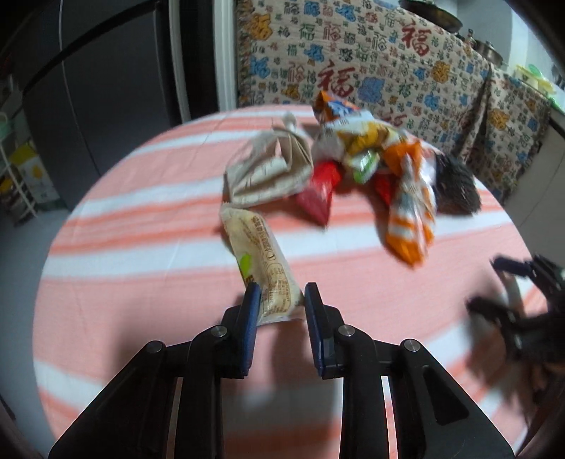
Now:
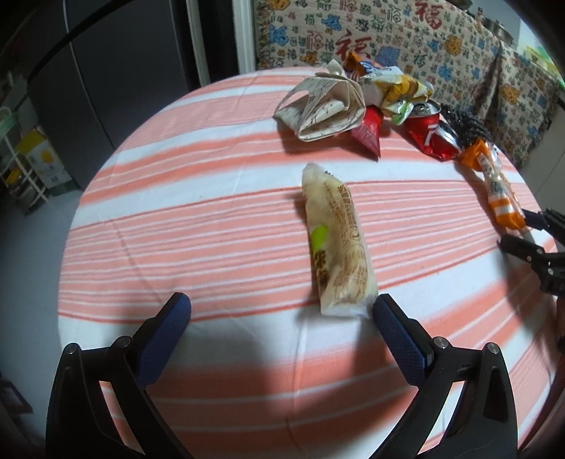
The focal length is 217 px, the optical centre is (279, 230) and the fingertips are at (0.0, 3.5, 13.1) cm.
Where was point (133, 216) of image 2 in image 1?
[87, 280]
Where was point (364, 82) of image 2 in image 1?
[325, 133]
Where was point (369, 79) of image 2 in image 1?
[330, 130]
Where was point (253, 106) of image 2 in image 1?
[209, 159]
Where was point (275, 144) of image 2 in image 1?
[217, 212]
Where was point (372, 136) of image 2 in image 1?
[322, 200]
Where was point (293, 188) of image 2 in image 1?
[223, 267]
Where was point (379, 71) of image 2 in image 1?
[347, 118]
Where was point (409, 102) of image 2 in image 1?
[376, 154]
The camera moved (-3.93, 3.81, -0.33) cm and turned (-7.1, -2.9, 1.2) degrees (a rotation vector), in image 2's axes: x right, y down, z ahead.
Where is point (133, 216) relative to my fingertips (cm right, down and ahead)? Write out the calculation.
Same point in image 1: (87, 280)
Lens distortion: too large to triangulate
Depth by eye ≈ 13.8 cm
Right of the camera ≈ -11.1 cm
Down from the camera ≈ -1.1 cm
From the fingertips = (right, down, depth) − fingertips = (-11.1, -1.1, 13.8) − (0.0, 3.5, 13.1) = (-11.1, -4.6, 0.7) cm
If I closed now, would that point be between the fingertips? no
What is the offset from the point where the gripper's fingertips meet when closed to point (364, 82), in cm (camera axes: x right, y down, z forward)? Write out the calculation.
Same point in image 1: (325, 133)
Lens distortion: too large to triangulate
Depth by eye ≈ 16.6 cm
Right of the camera ≈ 8.5 cm
Down from the camera ≈ -14.7 cm
From the fingertips = (right, down, depth) − fingertips = (8.5, -14.7, 16.6) − (0.0, 3.5, 13.1) = (8.5, -18.2, 3.5) cm
If I closed now, would that point be between the fingertips? no
